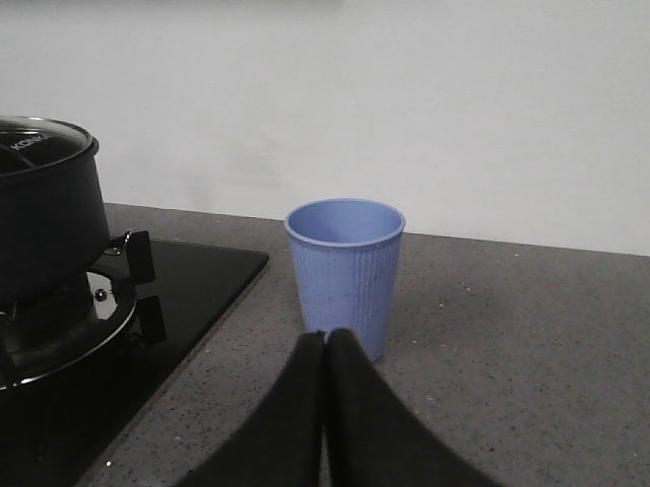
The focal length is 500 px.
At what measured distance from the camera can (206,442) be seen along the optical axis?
1.000 ft

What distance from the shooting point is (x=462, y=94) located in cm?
50.0

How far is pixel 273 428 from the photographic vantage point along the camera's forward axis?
70mm

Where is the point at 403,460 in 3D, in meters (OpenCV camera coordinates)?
(0.010, 0.028, 0.063)

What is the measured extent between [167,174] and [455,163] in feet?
1.132

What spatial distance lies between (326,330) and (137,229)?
33.2 cm

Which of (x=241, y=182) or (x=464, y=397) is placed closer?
(x=464, y=397)

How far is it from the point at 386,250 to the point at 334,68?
10.86 inches

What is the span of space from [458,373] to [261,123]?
346mm

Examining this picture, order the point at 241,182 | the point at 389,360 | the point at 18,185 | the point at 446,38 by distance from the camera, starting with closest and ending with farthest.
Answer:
the point at 18,185
the point at 389,360
the point at 446,38
the point at 241,182

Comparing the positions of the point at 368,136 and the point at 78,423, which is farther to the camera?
the point at 368,136

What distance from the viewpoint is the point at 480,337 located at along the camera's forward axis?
0.401 m

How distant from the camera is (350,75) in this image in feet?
1.705

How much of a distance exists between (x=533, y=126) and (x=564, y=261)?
142 mm

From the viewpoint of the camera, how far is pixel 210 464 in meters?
0.062

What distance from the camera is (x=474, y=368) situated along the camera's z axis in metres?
0.365

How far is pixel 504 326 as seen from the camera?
1.363 ft

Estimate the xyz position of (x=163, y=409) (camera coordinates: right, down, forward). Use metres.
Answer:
(-0.104, 0.116, 0.328)

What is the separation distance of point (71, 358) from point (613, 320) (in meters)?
0.426

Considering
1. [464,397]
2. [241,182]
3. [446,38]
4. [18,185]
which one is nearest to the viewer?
[18,185]

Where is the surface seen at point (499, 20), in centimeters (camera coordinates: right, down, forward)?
(16.3, -19.5, 46.5)

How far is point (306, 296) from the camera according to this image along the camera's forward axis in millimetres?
345

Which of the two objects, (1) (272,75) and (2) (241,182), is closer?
(1) (272,75)
